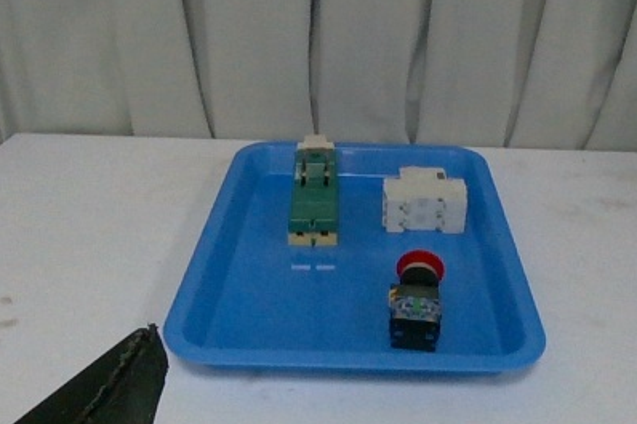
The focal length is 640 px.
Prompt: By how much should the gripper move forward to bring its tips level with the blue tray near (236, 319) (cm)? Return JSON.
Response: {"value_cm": 30.0}

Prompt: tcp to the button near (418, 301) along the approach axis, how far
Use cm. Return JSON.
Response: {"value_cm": 28.3}

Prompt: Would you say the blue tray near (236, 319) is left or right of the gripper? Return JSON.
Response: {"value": "left"}

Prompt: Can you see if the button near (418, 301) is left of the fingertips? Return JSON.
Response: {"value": false}

